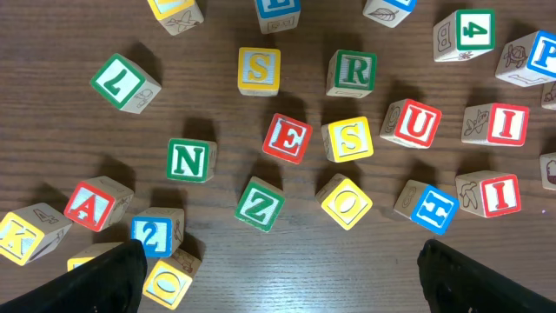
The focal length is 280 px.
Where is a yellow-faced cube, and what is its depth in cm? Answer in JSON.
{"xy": [259, 60], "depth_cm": 20.3}
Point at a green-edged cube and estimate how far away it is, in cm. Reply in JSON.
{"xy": [261, 203], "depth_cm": 20.9}
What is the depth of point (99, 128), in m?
0.231
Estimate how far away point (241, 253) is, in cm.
24.1
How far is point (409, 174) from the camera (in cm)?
24.3
